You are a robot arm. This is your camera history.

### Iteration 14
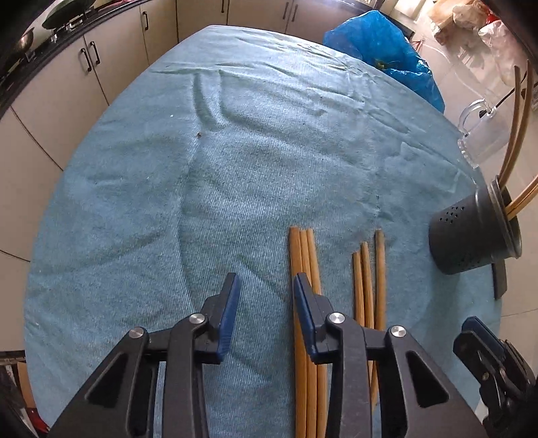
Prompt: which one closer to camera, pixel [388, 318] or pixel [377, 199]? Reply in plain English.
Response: Pixel [388, 318] is closest.


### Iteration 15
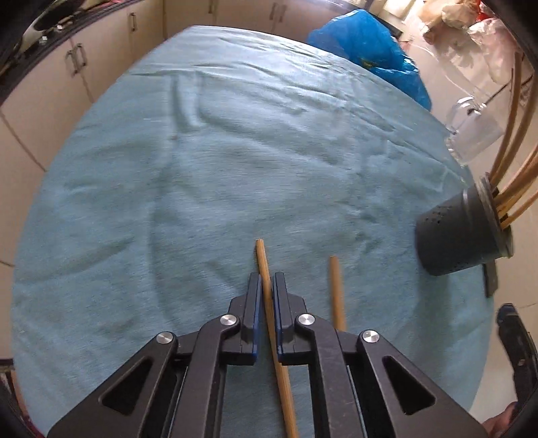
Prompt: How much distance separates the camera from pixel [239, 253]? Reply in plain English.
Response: The depth is 13.3 cm.

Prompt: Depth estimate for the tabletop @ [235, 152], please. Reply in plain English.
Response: 15.9 cm, roughly.

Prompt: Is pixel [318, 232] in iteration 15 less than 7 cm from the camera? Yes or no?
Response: no

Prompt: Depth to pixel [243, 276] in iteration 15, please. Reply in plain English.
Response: Maybe 12.9 cm.

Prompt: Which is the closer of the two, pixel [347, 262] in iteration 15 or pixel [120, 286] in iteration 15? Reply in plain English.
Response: The nearer one is pixel [120, 286] in iteration 15.

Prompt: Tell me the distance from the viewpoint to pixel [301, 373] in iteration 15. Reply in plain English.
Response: Estimated at 11.4 cm.

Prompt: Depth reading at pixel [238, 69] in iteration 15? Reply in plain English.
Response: About 20.5 cm from the camera.

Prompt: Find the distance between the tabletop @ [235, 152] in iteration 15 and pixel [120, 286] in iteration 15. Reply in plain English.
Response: Looks like 13.3 cm.

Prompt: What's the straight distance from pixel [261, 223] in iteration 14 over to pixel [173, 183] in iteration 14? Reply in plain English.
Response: About 7.4 cm, straight-line.

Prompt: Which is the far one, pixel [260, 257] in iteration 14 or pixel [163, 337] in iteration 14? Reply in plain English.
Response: Pixel [260, 257] in iteration 14 is further.

